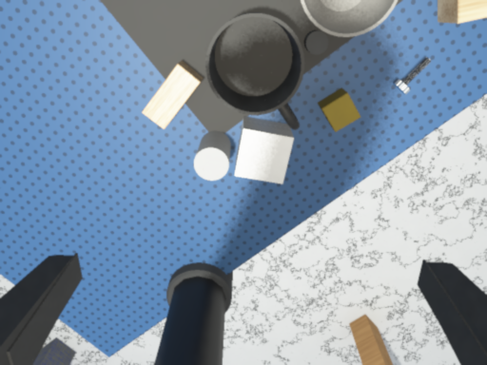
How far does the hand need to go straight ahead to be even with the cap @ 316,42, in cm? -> Roughly 34.6cm ahead of the tips.
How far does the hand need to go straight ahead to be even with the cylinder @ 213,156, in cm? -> Roughly 29.5cm ahead of the tips.
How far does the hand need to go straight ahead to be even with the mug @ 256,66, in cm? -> Roughly 35.7cm ahead of the tips.
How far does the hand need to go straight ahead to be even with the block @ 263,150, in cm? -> Roughly 30.5cm ahead of the tips.
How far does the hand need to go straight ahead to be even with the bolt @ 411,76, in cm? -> Roughly 35.1cm ahead of the tips.
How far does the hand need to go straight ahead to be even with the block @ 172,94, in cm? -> Roughly 32.8cm ahead of the tips.
